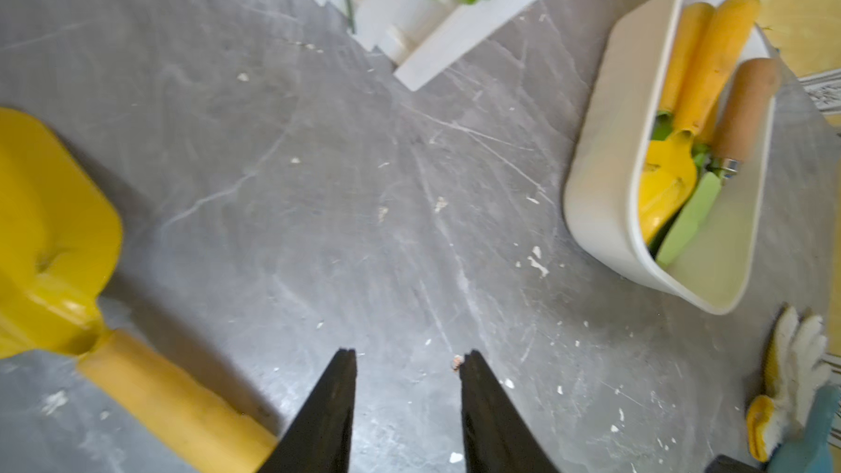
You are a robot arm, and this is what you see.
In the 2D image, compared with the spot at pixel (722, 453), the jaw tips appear higher.
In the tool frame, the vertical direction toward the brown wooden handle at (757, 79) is up.
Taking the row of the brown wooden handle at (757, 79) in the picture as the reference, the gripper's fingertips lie below it.
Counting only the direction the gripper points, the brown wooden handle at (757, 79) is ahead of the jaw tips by 0.197 m.
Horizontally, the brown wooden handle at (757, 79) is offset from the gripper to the right.
